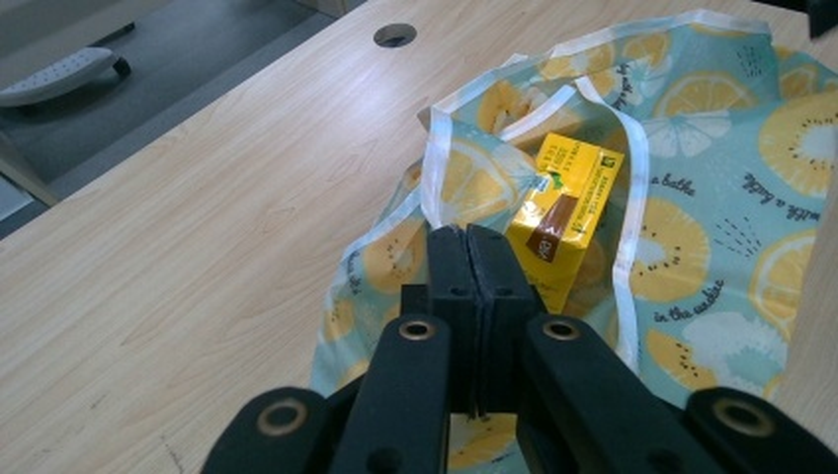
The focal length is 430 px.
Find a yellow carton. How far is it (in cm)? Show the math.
Pixel: (556, 218)
Edge pixels: (523, 207), (591, 234)
Apparent span = √((591 − 523)² + (234 − 207)²) = 73 px
Real span ≈ 3.2 cm
Depth = focal length × real span ÷ apparent span = 430 × 3.2 ÷ 73 = 18.8 cm
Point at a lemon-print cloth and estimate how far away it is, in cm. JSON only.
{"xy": [676, 89], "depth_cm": 21.0}
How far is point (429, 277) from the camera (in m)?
0.091
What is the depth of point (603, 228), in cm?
19.8
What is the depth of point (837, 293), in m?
0.265
